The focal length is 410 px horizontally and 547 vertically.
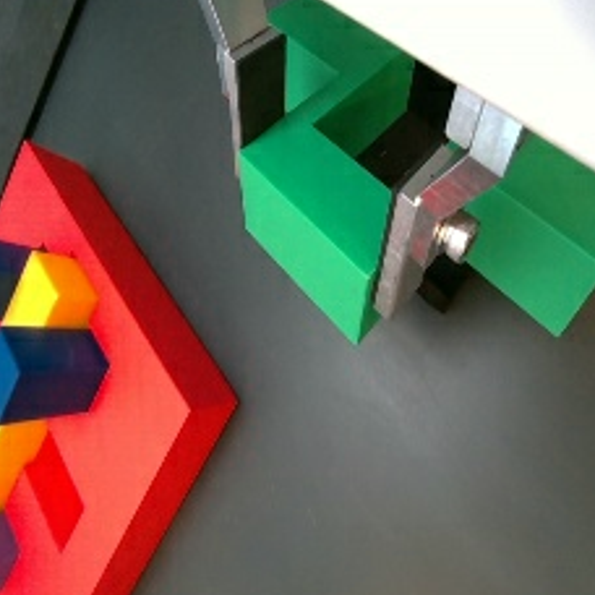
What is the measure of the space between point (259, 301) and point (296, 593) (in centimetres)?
14.3

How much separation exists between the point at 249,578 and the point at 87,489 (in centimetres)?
11.6

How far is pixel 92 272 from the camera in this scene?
0.278 m

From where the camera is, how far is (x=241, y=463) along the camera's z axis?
0.911 feet

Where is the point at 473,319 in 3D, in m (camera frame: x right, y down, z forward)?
(0.095, 0.009, 0.221)

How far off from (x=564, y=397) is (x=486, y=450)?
4.2cm

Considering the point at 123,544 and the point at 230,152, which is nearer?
the point at 123,544

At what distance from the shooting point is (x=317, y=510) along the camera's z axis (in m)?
0.252

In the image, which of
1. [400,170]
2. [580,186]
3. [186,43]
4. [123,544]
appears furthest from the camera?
[186,43]

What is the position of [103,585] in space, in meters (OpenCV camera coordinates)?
(-0.129, 0.144, 0.267)

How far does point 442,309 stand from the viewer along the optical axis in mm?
219

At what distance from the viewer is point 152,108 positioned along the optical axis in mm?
339

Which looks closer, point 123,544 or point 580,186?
point 580,186

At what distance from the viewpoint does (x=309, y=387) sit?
0.854 ft

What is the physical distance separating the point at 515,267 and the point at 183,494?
23.9 centimetres

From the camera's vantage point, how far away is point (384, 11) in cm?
7.7

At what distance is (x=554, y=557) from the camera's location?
0.197m

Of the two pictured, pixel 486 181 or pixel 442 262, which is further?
pixel 442 262

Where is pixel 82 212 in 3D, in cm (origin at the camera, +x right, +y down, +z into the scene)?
(-16.3, -4.8, 30.7)

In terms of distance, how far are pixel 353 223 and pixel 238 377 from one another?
0.161 m

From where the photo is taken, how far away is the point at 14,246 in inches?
11.16

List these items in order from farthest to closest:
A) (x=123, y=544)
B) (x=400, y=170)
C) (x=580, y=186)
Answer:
(x=123, y=544), (x=400, y=170), (x=580, y=186)

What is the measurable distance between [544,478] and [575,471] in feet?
0.046
